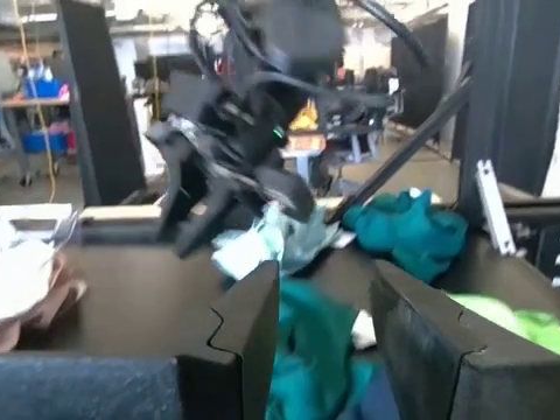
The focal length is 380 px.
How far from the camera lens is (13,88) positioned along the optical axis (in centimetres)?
424.2

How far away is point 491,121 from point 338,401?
50.9cm

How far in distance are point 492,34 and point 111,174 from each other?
3.453 m

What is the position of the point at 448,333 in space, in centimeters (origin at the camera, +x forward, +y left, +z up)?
(6.4, -2.9, -2.1)

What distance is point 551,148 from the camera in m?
2.455

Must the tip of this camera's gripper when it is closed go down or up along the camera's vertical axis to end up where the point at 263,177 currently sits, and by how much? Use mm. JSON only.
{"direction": "up", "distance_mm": 43}

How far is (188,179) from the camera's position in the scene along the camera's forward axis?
336 millimetres

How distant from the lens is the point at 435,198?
71.3cm

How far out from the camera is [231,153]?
12.06 inches

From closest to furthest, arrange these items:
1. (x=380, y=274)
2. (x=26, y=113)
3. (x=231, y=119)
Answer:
(x=380, y=274) → (x=231, y=119) → (x=26, y=113)

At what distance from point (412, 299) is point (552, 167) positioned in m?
3.045

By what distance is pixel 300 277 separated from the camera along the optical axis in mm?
507

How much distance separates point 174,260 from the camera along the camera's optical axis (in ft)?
1.906

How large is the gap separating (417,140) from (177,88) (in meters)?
0.436

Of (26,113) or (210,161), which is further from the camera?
(26,113)

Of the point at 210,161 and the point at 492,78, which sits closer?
the point at 210,161

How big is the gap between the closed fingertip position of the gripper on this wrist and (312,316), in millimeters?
212

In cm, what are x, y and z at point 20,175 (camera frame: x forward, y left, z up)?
(440.5, 296.8, 39.3)

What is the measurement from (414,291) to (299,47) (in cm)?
21.7

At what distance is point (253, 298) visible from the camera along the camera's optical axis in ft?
0.259

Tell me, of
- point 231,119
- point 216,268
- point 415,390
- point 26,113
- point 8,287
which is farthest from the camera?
point 26,113

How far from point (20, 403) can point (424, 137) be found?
63.5 cm

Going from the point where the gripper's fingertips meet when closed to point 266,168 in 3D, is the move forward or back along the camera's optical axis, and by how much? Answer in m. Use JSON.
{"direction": "forward", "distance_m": 0.173}

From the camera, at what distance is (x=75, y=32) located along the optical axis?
123.44 inches

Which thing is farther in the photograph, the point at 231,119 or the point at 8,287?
the point at 8,287

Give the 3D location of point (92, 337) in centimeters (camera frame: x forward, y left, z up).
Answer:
(41.1, 20.1, -13.8)

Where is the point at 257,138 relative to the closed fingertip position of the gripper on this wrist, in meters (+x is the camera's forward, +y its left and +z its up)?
(0.204, 0.033, 0.079)
